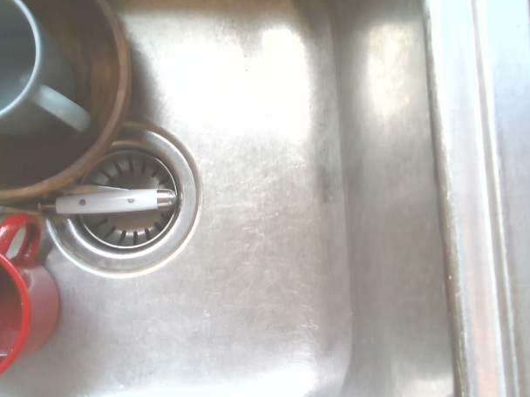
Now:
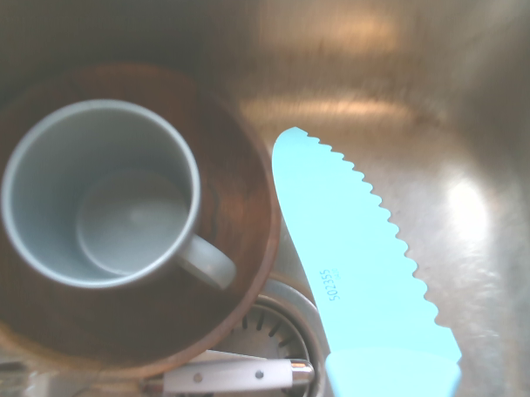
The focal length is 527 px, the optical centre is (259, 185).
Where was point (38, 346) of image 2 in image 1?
out of view
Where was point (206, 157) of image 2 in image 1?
[76, 26]
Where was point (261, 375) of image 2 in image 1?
[132, 200]
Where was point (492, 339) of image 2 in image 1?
[314, 165]
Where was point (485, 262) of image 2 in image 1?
[313, 106]
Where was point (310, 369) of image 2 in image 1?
[173, 196]
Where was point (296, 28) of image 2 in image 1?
out of view
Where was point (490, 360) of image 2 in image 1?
[312, 182]
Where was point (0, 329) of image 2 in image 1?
out of view
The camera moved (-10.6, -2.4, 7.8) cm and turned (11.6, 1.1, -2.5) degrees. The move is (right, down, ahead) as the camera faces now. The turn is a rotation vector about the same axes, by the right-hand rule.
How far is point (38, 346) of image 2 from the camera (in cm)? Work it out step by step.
In image 1: out of view, so can't triangulate
Estimated depth ≈ 26.7 cm
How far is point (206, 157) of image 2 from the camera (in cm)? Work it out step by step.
In image 1: (76, 26)
Lens distortion: small
Corrected for the turn = (76, 26) rotated by (-11.6, -1.1, 2.5) degrees = (77, 129)
Shift in x = 77 − 206 = -129 px
Pixels from centre = 77 − 259 = -182 px
Depth = (focal length × move right − pixels from centre × move ahead) / shift = (527 × (-10.6) − (-182) × 7.8) / (-129) = (-5586.2 − (-1419.6)) / (-129) = -4166.6 / (-129) = 32.3 cm
